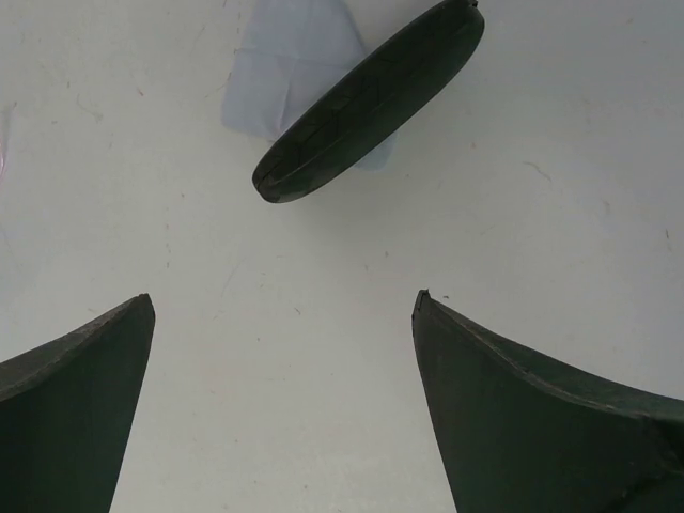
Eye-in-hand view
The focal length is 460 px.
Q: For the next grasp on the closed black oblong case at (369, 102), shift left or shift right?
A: right
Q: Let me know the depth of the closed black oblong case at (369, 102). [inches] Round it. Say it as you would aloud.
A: ten inches
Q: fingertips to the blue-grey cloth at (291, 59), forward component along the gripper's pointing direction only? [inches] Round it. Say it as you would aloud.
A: nine inches
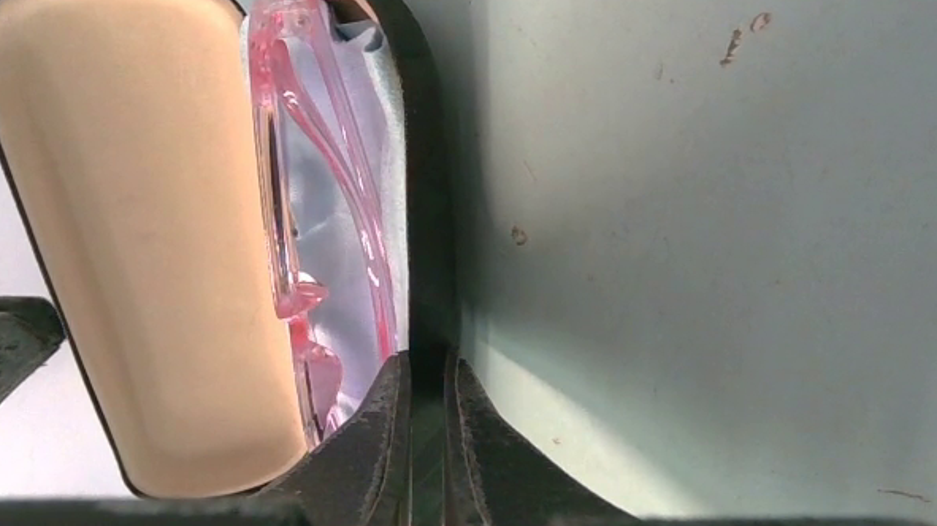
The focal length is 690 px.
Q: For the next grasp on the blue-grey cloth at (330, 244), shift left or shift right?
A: left
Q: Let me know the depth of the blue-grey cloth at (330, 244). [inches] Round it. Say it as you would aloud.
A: six inches
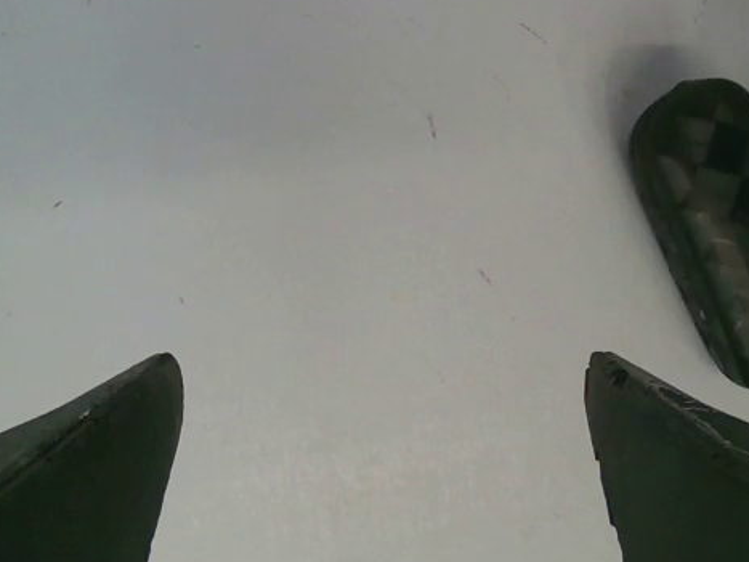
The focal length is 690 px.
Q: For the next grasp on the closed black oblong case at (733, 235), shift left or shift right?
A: right
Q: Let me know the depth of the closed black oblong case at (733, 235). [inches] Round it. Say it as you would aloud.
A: twelve inches
